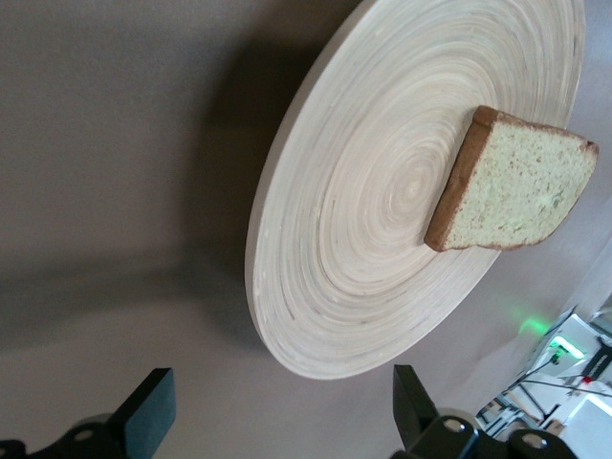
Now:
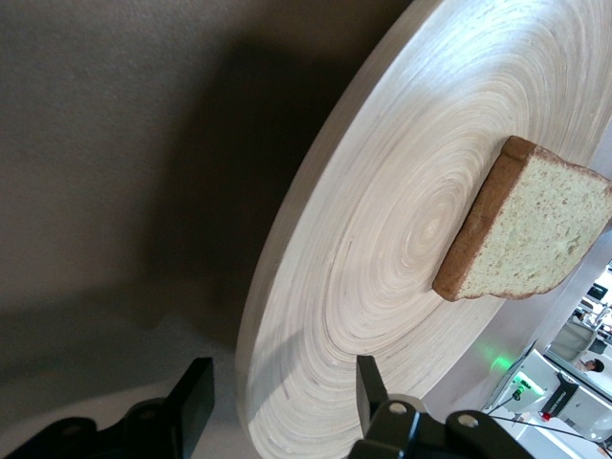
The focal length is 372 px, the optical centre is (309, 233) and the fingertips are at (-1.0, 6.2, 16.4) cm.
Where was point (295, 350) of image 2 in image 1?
[295, 282]
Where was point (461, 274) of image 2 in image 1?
[445, 228]
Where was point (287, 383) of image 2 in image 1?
[291, 307]
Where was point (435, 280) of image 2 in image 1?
[426, 235]
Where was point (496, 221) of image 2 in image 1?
[471, 180]
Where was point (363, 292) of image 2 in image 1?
[355, 242]
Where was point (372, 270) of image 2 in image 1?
[360, 224]
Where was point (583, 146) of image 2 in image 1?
[557, 108]
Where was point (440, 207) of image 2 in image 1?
[418, 171]
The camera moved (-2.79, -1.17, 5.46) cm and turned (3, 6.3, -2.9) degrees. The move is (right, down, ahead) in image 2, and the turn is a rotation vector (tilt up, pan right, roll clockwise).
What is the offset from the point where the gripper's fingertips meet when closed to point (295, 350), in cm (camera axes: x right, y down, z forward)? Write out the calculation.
Same point in image 1: (295, 282)
Lens distortion: small
Corrected for the turn = (295, 282) rotated by (-3, -6.3, 2.9) degrees = (250, 301)
Parallax in y = 301 - 350 = -49 px
Pixels from centre = 301 - 233 = 68 px
Depth = (focal length * move down - pixels from centre * move ahead) / parallax = (372 * (-1.17) - 68 * 5.46) / (-49) = (-435.24 - 371.28) / (-49) = -806.52 / (-49) = 16.5 cm
Right of the camera = (x - centre x) * depth / focal length = (295 - 309) * 16.5 / 372 = -0.6 cm
Down from the camera = (y - centre y) * depth / focal length = (350 - 233) * 16.5 / 372 = 5.2 cm
Offset = (right, down, depth) - fingertips = (-0.6, 5.2, 16.5) - (-1.0, 6.2, 16.4) = (0.4, -1.0, 0.1) cm
Between the fingers? maybe
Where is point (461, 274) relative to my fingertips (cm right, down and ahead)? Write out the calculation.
Same point in image 1: (445, 228)
Lens distortion: small
Corrected for the turn = (445, 228) rotated by (-3, -6.3, 2.9) degrees = (400, 253)
Parallax in x = 400 - 461 = -61 px
Pixels from centre = 400 - 309 = 91 px
Depth = (focal length * move right - pixels from centre * move ahead) / parallax = (372 * (-2.79) - 91 * 5.46) / (-61) = (-1037.88 - 496.86) / (-61) = -1534.74 / (-61) = 25.2 cm
Right of the camera = (x - centre x) * depth / focal length = (461 - 309) * 25.2 / 372 = 10.3 cm
Down from the camera = (y - centre y) * depth / focal length = (274 - 233) * 25.2 / 372 = 2.8 cm
Offset = (right, down, depth) - fingertips = (10.3, 2.8, 25.2) - (-1.0, 6.2, 16.4) = (11.3, -3.4, 8.8) cm
Between the fingers? no
